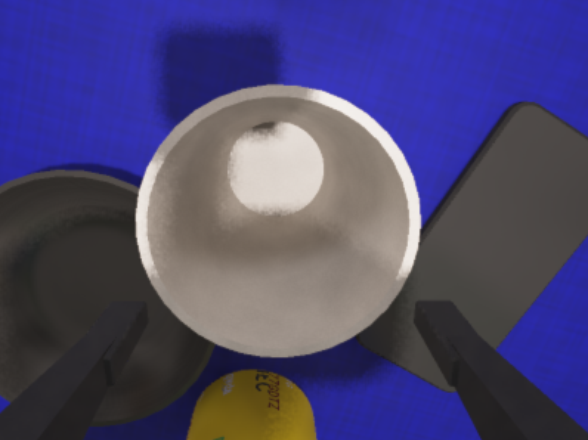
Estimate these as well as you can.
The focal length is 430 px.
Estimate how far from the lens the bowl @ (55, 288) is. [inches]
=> Maybe 9.4 in.
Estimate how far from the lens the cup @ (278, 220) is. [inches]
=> Maybe 9.0 in.
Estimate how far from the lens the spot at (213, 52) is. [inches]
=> Maybe 8.4 in.
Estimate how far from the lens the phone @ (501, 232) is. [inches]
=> Maybe 9.4 in.
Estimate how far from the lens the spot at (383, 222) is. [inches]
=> Maybe 5.7 in.
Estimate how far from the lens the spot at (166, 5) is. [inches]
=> Maybe 8.1 in.
